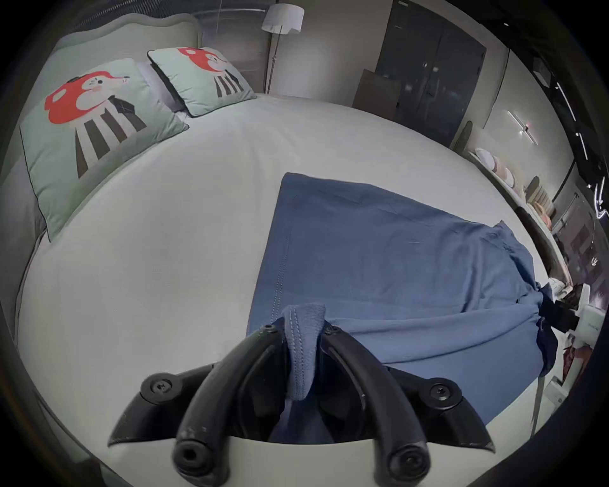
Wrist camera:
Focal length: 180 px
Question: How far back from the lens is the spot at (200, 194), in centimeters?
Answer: 19.1 centimeters.

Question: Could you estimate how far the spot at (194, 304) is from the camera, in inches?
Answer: 4.6 inches.

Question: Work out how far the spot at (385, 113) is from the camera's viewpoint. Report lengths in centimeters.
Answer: 122.8 centimeters.

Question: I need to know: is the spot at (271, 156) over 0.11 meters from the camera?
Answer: Yes.

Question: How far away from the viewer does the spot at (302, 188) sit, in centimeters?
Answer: 21.1 centimeters.

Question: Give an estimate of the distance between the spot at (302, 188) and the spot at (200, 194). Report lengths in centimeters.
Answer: 12.6 centimeters.

